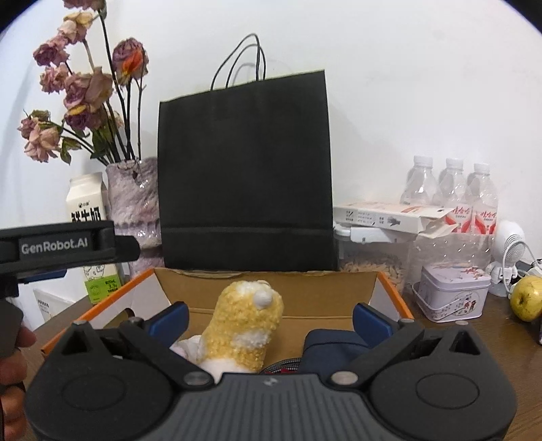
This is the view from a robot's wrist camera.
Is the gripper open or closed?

Open

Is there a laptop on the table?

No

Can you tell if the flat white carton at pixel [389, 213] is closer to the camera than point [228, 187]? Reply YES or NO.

YES

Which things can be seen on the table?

Open box, black bag, vase of flowers, clear bottles, cartons

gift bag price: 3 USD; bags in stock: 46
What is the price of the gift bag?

The gift bag costs 3 USD.

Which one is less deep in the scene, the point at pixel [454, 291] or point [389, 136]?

point at pixel [454, 291]

